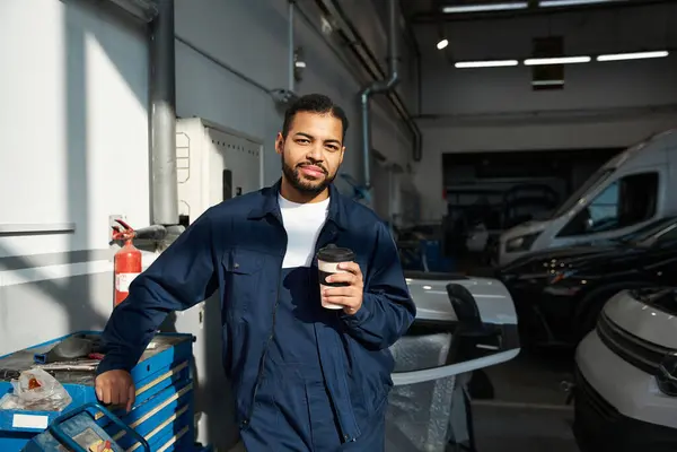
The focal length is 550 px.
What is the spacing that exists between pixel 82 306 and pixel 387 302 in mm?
1287

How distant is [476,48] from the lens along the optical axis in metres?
12.8

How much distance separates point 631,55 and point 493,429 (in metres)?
8.97

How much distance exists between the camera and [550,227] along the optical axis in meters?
7.04

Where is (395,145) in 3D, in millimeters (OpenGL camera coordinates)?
(1155, 1636, -11102)

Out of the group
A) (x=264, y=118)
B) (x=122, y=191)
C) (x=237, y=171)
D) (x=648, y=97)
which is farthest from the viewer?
(x=648, y=97)

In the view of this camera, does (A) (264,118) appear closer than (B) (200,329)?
No

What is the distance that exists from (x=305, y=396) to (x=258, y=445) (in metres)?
0.18

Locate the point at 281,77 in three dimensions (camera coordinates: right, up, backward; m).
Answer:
(-0.47, 1.22, -4.49)

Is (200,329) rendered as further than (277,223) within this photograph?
Yes

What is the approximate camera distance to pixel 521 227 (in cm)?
753

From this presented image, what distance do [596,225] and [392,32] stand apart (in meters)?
4.21

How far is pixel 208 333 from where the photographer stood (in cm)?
283

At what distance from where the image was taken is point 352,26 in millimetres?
6352

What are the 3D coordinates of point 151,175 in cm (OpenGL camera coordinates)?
(-88, 24, -257)

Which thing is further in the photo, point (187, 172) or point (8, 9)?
point (187, 172)

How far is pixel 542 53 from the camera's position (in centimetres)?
1255

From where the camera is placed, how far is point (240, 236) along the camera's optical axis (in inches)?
61.3

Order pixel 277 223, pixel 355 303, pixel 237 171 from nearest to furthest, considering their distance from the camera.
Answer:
pixel 355 303 → pixel 277 223 → pixel 237 171

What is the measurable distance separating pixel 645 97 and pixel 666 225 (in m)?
8.07

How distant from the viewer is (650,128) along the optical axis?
1232cm

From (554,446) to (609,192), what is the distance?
4239 millimetres

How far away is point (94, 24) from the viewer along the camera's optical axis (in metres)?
2.23
